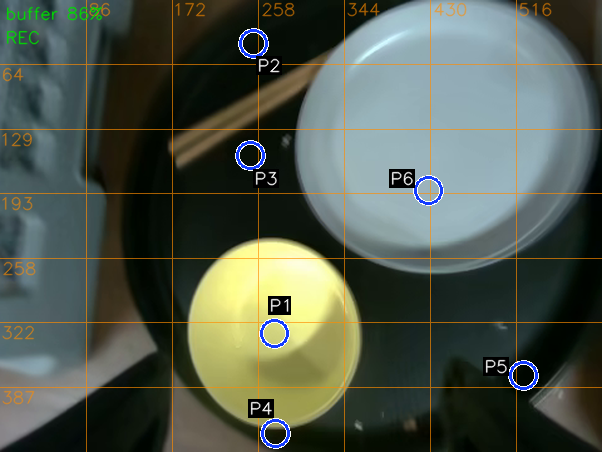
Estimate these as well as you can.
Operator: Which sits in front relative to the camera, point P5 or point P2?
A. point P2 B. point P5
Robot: B. point P5
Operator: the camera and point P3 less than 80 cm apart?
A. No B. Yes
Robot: B. Yes
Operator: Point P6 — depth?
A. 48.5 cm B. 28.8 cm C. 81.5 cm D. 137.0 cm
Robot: B. 28.8 cm
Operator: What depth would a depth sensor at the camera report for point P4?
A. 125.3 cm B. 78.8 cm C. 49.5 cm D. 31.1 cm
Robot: D. 31.1 cm
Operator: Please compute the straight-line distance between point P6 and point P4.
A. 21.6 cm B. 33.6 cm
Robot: A. 21.6 cm
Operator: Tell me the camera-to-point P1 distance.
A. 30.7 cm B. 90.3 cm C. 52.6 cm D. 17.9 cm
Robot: A. 30.7 cm
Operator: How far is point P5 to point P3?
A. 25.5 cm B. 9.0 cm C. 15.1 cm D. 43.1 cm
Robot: A. 25.5 cm
